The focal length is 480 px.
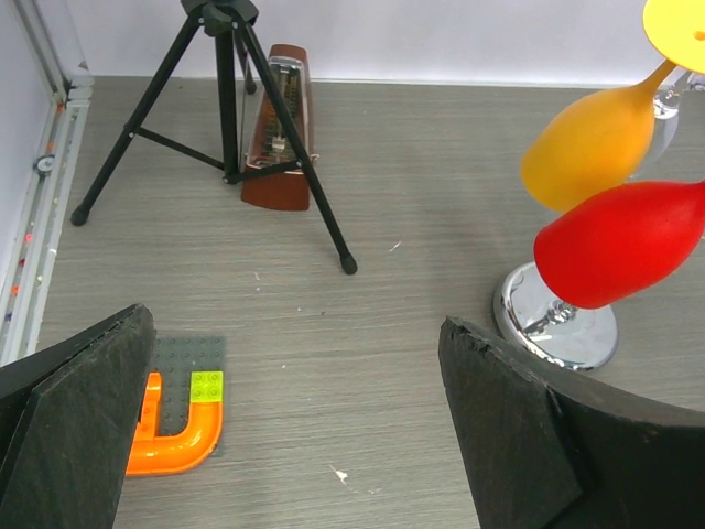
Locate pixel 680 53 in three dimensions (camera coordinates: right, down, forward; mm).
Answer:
(199, -129, 309)

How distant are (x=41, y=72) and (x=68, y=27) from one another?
8.0 centimetres

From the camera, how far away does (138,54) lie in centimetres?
72.0

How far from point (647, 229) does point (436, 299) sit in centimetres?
29.9

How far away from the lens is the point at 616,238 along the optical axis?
342mm

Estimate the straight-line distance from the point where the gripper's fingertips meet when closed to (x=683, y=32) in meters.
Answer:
0.322

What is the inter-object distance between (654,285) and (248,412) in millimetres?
563

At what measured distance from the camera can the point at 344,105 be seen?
773mm

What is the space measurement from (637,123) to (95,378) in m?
0.416

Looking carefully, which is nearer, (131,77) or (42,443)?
(42,443)

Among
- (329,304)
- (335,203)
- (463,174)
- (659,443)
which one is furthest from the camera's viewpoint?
(463,174)

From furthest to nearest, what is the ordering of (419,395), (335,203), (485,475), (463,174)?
(463,174)
(335,203)
(419,395)
(485,475)

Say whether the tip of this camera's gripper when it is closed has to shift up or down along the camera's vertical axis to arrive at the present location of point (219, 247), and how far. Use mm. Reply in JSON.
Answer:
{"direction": "up", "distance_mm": 40}

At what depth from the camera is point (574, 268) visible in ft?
1.211

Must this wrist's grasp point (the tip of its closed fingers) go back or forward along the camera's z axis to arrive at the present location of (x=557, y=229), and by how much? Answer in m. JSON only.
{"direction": "forward", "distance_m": 0.234}

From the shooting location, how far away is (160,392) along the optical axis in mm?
469

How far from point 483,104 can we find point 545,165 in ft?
1.458

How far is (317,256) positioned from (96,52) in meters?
0.489

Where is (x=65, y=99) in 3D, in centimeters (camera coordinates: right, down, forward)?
(-45.6, -26.2, 71.1)

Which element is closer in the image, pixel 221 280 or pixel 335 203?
pixel 221 280

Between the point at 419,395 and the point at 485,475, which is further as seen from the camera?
the point at 419,395

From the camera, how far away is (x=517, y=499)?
9.9cm

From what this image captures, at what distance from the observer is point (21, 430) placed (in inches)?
2.89

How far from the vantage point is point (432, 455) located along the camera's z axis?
0.507 meters

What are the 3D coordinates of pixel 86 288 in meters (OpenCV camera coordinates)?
(-0.315, 0.028, 0.534)

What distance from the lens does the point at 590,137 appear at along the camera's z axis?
0.399 metres

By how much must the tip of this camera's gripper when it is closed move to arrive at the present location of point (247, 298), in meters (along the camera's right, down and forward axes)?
(-0.110, 0.022, 0.416)
